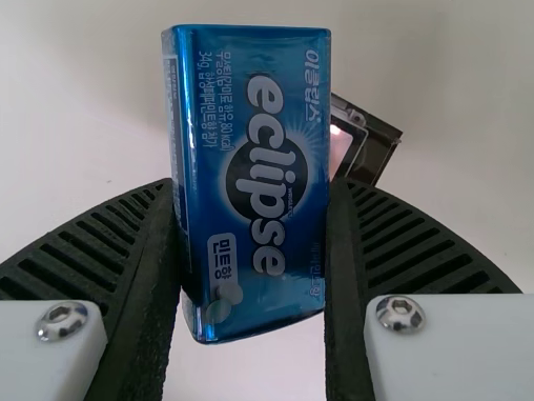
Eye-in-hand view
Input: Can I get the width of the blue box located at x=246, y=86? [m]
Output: About 0.037 m.
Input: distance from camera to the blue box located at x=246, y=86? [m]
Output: Close to 0.091 m.
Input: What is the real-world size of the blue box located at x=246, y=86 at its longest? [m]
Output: Probably 0.072 m.
